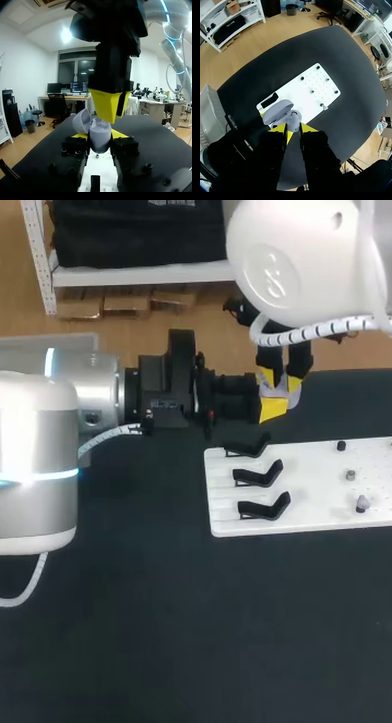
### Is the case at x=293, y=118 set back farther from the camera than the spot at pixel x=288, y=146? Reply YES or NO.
NO

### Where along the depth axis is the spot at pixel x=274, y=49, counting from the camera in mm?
324 millimetres

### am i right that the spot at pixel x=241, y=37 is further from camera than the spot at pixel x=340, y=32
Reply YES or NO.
YES

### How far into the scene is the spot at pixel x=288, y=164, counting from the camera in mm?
272 millimetres

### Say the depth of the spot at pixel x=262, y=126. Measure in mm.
288 millimetres

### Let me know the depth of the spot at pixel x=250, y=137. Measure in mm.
278 millimetres

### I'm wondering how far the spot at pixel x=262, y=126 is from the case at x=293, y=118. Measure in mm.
236 millimetres

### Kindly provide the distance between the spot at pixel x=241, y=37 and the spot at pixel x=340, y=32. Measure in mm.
1725 millimetres

